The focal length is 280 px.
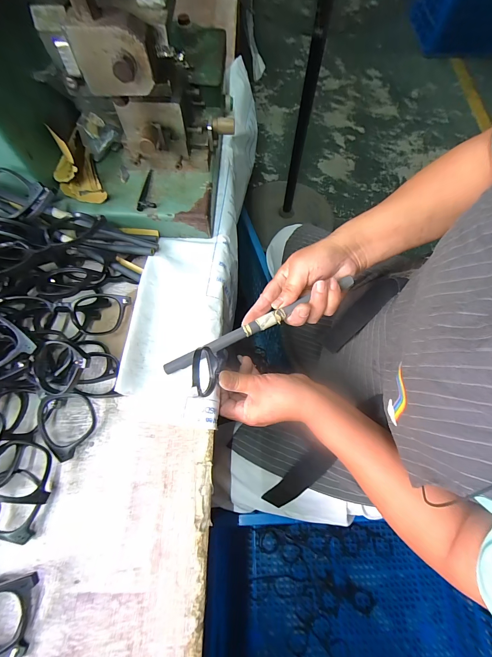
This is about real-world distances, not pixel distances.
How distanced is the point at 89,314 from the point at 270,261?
426 mm

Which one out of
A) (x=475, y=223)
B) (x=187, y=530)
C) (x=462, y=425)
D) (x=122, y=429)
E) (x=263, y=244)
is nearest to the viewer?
(x=462, y=425)

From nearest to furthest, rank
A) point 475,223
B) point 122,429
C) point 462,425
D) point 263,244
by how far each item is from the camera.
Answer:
point 462,425, point 475,223, point 122,429, point 263,244

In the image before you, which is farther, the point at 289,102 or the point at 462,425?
the point at 289,102

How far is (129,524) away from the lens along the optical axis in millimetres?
257

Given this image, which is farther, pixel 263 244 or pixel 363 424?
pixel 263 244

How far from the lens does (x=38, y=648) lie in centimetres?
22.5

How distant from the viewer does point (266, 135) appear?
160.3cm

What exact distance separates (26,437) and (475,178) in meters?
0.51

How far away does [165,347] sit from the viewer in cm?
31.6

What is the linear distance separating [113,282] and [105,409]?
15.4cm

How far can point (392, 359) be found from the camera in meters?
0.28

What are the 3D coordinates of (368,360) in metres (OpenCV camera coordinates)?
(0.160, 0.042, 0.364)

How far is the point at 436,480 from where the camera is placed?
19.6 centimetres

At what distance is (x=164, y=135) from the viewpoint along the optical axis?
1.074ft

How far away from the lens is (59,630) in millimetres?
229

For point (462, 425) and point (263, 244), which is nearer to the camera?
point (462, 425)

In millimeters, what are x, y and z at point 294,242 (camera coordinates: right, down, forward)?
(102, -182, 590)

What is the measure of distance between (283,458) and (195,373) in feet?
0.81

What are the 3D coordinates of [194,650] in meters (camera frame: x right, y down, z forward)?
(-0.042, 0.262, 0.226)

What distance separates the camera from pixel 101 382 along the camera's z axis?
0.31 metres

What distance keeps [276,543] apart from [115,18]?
1.12 m

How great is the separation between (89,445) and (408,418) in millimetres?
297
